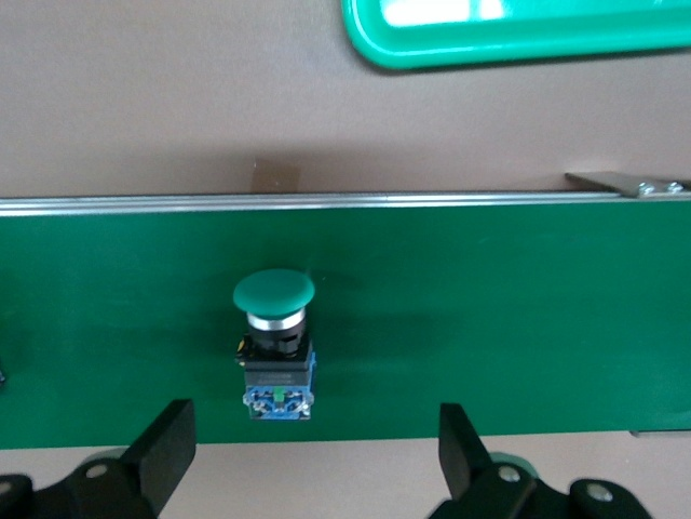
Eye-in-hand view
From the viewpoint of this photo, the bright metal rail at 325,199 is 21.0 cm away.
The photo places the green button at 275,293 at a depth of 20.3 cm.
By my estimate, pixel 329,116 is 25.5 cm from the camera.
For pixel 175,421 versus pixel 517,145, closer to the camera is pixel 175,421.
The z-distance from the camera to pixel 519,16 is 23.7 cm.
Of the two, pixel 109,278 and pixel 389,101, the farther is pixel 389,101.
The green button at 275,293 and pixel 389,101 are 13.7 cm apart.
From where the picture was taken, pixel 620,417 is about 25.8 cm away.
